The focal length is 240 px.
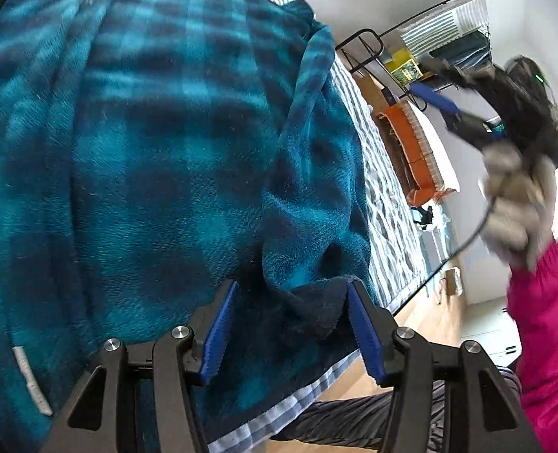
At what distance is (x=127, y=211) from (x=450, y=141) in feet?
12.907

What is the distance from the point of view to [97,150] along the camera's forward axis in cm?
10.1

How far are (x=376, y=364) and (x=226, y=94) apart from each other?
197mm

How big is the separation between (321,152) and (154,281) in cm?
18.1

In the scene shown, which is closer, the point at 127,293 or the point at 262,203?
the point at 127,293

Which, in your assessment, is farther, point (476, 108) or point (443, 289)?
point (476, 108)

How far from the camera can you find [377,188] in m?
0.335

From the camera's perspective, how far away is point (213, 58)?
0.562 feet

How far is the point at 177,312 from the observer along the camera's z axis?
0.359ft

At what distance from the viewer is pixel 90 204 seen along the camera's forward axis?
9.4cm

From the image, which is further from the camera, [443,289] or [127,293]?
[443,289]

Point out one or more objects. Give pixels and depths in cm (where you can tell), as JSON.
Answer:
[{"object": "fleece garment", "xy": [154, 141], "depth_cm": 12.7}, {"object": "magenta sleeve", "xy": [546, 329]}, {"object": "striped blue-and-white cover", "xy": [385, 196], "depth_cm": 34.8}]

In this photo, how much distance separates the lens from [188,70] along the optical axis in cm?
15.3

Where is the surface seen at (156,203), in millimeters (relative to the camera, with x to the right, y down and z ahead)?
(-67, -12, 120)

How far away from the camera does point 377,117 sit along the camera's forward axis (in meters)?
1.709

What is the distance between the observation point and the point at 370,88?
1763 mm

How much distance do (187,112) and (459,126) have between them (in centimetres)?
23.5

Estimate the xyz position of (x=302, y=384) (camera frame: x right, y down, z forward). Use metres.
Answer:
(0.015, 0.112, 0.144)
